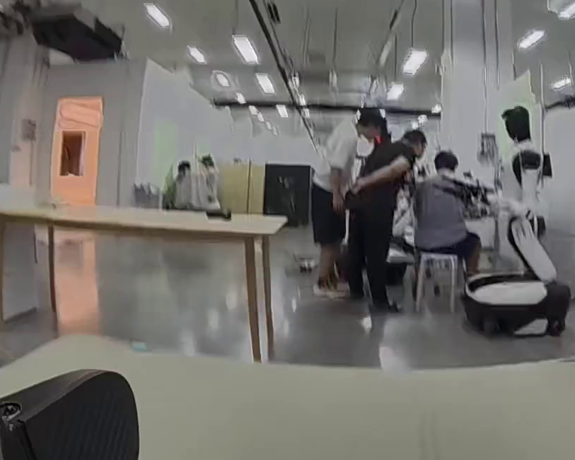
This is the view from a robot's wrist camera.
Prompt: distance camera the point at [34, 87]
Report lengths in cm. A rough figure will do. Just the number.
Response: 652

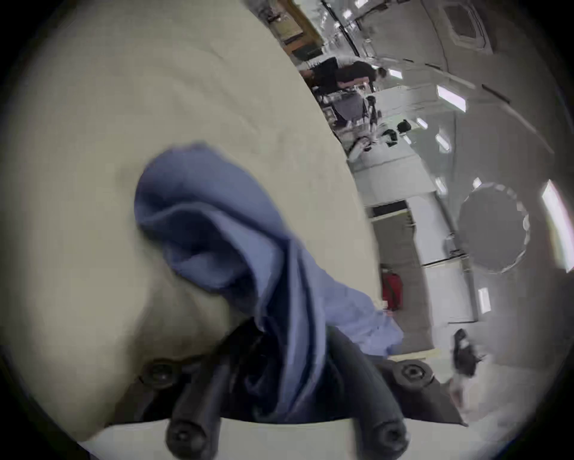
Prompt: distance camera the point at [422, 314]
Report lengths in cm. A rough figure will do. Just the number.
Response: 81

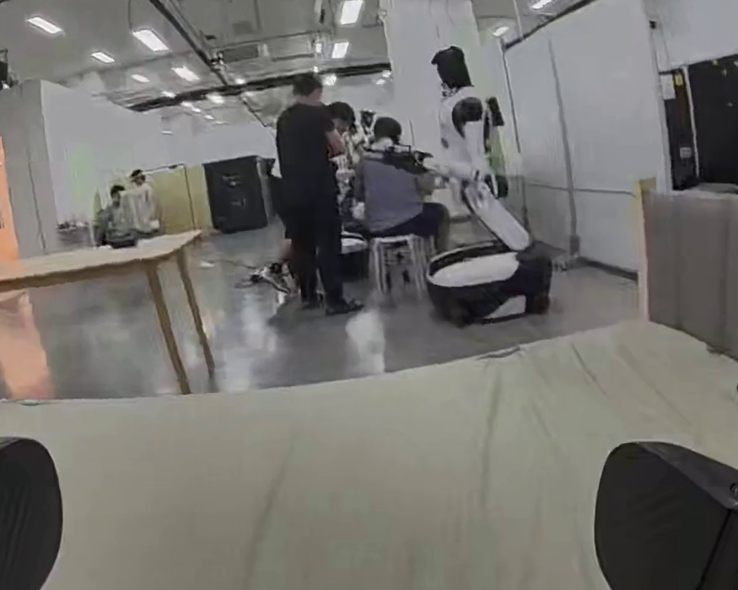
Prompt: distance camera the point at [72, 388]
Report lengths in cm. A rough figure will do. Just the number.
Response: 242

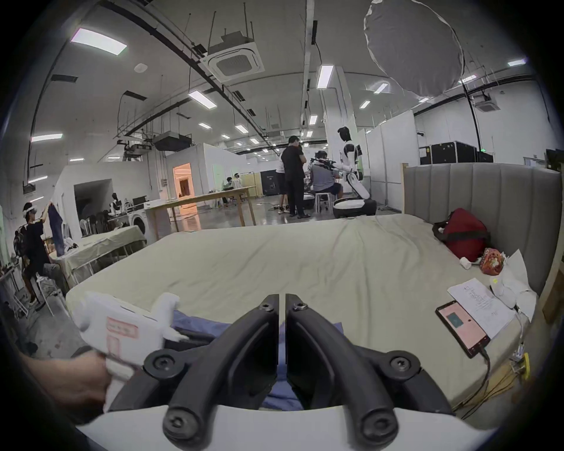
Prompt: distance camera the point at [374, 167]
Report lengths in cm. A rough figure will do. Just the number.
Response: 329

